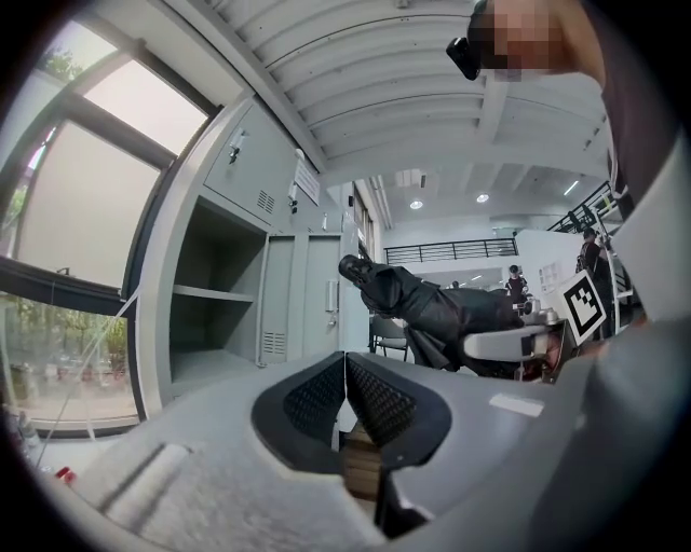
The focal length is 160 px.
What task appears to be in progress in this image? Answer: Handling a black folded fabric item
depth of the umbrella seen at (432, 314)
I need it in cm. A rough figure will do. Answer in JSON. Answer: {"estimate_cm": 18}
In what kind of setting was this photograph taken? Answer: It was taken in a bright indoor space with metal lockers, large windows and a high white ceiling.
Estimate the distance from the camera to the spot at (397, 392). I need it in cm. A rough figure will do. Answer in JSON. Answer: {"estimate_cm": 6}
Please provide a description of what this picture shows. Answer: A wide-angle view from a gripper shows a black, folded fabric item resembling an umbrella beside a second device bearing a black-and-white marker, with grey lockers and large windows to the left.
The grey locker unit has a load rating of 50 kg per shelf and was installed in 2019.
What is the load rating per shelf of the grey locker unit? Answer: The load rating of the grey locker unit is 50 kg per shelf.
